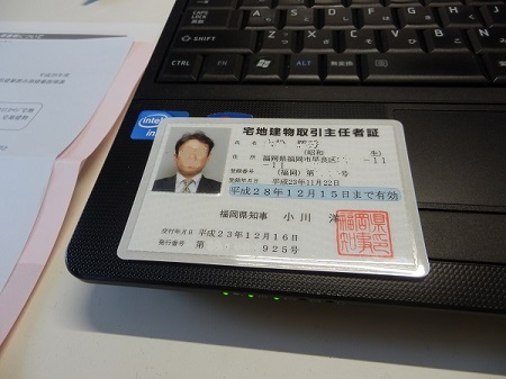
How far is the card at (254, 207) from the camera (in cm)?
12.0
